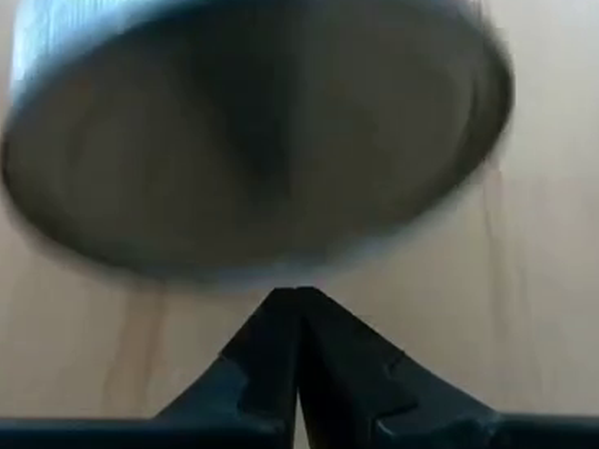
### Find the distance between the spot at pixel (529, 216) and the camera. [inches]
5.6

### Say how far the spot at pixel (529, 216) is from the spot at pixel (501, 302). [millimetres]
26

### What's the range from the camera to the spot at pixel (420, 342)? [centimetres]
12.7

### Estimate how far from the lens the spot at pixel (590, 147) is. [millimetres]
154

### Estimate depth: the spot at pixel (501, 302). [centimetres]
13.2

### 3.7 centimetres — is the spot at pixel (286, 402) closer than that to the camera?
No

